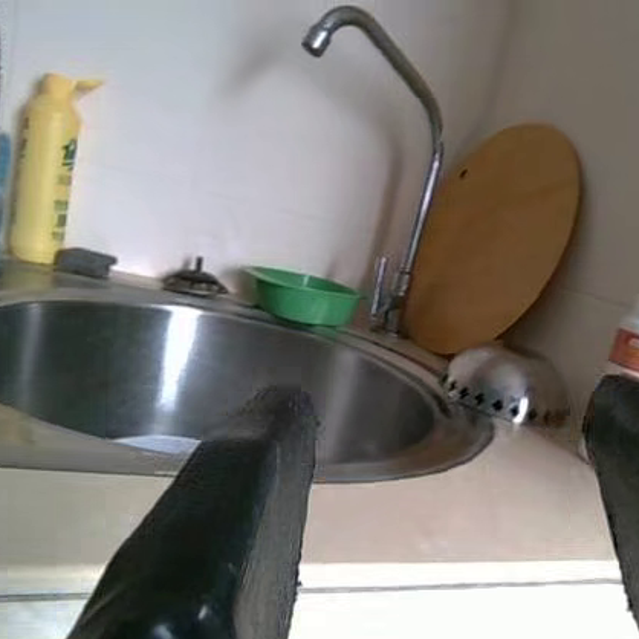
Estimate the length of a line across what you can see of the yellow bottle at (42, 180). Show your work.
True size ≈ 18.4 cm
Opposite edges: (23, 260), (67, 77)
Size in the image = √((67 - 23)² + (260 - 77)²) = 188 px
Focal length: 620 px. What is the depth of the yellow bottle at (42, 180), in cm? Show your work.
Distance from the camera = focal length · true size / size in the image = 620 · 18.4 / 188 = 60.7 cm
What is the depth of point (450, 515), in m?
0.313
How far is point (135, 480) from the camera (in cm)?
26.7
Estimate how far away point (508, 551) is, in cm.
29.0
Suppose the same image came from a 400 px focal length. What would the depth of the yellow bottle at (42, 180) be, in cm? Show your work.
Distance from the camera = focal length · true size / size in the image = 400 · 18.4 / 188 = 39.1 cm
